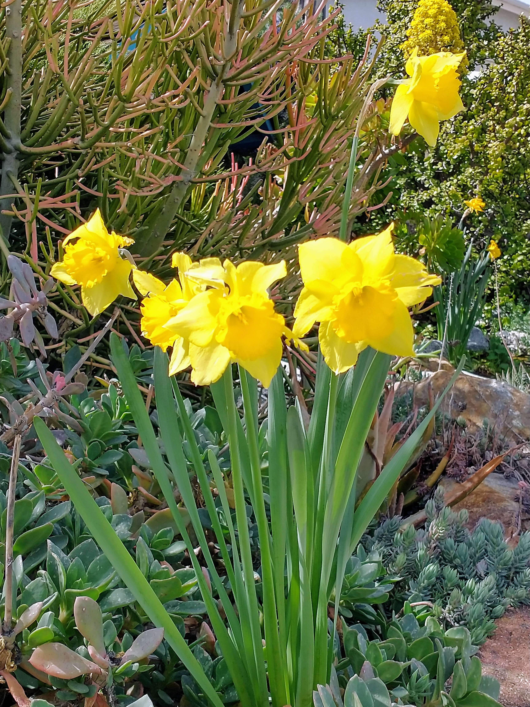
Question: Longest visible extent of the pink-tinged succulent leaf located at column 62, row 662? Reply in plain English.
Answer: Roughly 0.050m at its longest.

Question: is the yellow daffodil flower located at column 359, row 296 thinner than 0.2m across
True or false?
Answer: True.

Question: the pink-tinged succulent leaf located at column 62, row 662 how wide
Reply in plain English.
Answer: It's about 0.022m across.

